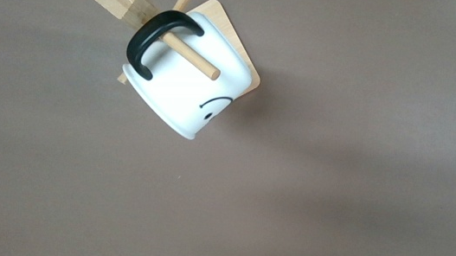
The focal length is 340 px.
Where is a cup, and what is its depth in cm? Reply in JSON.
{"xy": [187, 99], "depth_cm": 29.1}
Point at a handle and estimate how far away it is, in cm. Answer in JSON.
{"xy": [171, 19], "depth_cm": 25.6}
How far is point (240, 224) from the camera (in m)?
0.611
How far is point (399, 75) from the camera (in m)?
0.590
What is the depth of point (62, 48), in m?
0.563
